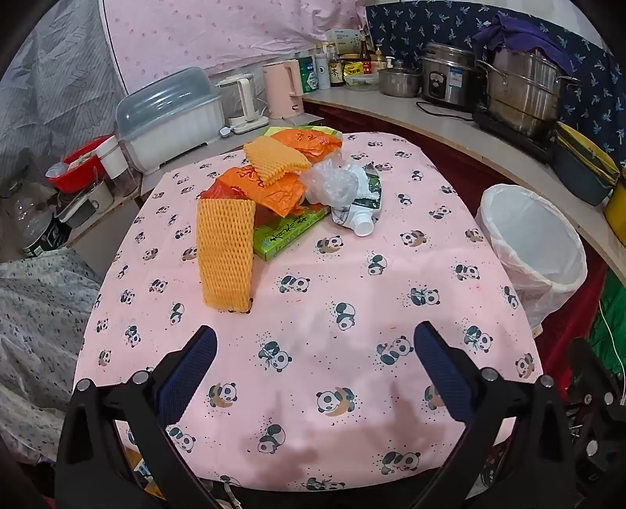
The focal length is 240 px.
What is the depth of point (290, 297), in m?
0.276
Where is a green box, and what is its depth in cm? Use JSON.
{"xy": [274, 235], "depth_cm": 32.2}
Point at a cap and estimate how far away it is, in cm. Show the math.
Location: (362, 223)
Opposite edges: (354, 214), (370, 233)
Size in the image = √((370 - 354)² + (233 - 214)²) = 25 px
Actual size ≈ 3.3 cm
Distance = focal length × actual size / size in the image = 240 × 3.3 / 25 = 31.7 cm
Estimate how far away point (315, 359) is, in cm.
22.6
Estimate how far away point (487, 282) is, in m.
0.246
